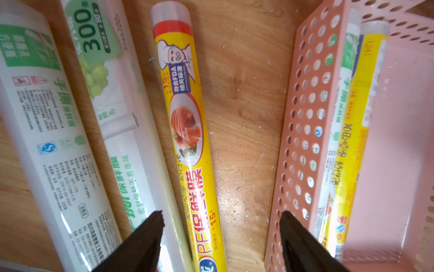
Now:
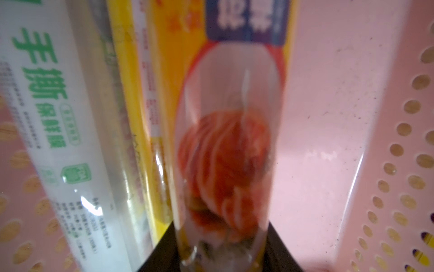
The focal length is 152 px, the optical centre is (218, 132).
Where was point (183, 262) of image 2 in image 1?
moved
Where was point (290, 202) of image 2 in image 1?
[381, 189]
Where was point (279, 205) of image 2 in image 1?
[375, 190]
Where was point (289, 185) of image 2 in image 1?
[381, 177]
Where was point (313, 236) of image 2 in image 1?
[392, 219]
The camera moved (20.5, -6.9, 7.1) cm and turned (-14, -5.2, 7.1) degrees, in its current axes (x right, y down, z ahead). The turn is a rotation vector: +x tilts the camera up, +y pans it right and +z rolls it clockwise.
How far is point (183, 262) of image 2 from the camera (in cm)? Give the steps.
In image 1: it moved, so can't triangulate
Depth by eye ≈ 6.3 cm
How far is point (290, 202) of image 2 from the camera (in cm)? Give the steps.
In image 1: (381, 189)
Lens distortion: small
Without the rotation = (381, 189) rotated by (14, 5.2, -7.1) degrees = (409, 131)
Parallax in x = 409 − 290 = 119 px
Pixels from centre = 409 − 218 = 191 px
Depth = (focal length × move right − pixels from centre × move ahead) / parallax = (152 × 20.5 − 191 × 7.1) / 119 = (3116 − 1356.1) / 119 = 1759.9 / 119 = 14.8 cm
